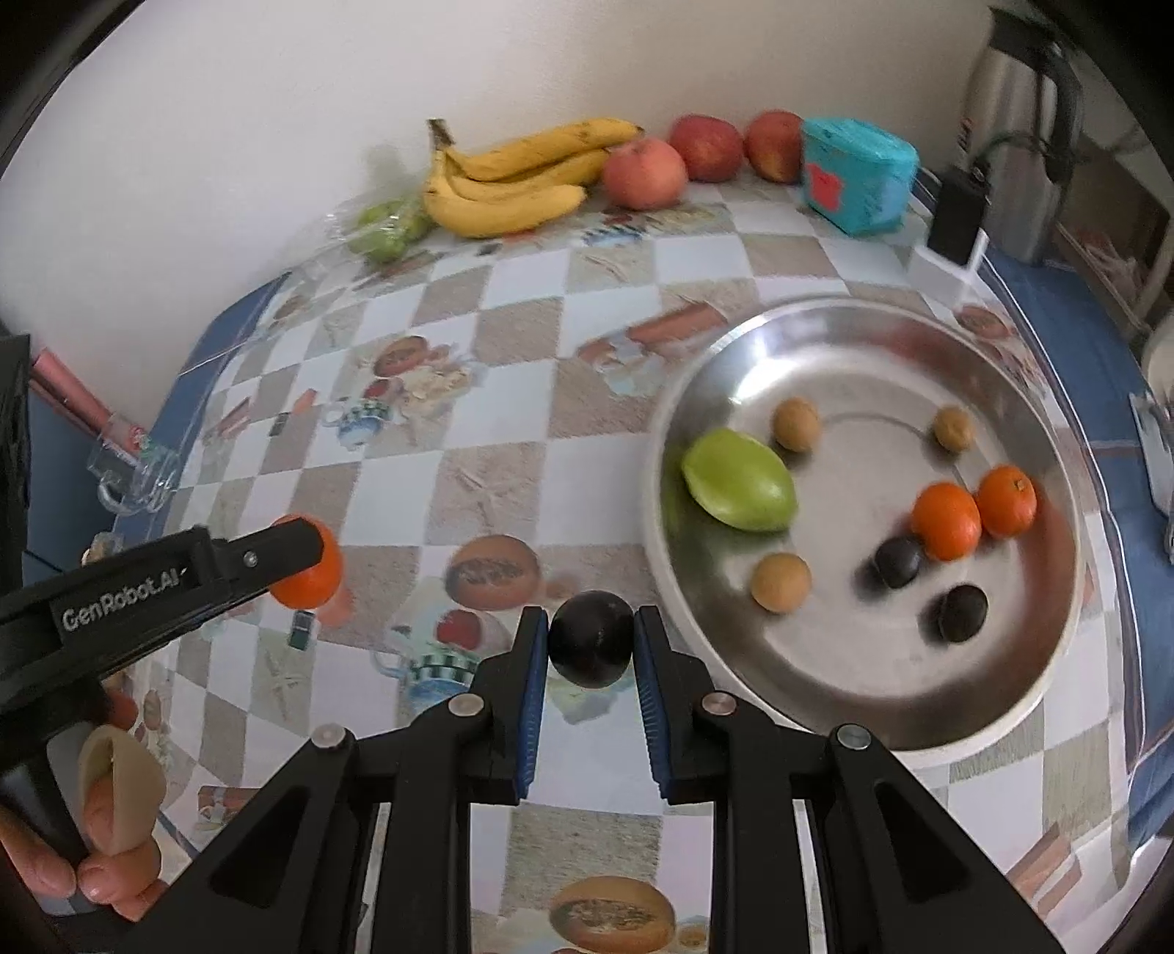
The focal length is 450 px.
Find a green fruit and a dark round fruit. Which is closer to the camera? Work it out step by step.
Green fruit: pixel (739, 481), depth ≈ 17.6 cm
Dark round fruit: pixel (593, 627), depth ≈ 11.4 cm
Compare the depths: 11.4 < 17.6
Closer to the camera: dark round fruit
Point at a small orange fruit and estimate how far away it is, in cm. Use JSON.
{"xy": [947, 525], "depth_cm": 14.6}
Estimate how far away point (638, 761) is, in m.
0.17
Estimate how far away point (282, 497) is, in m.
0.29
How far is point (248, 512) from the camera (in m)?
0.29
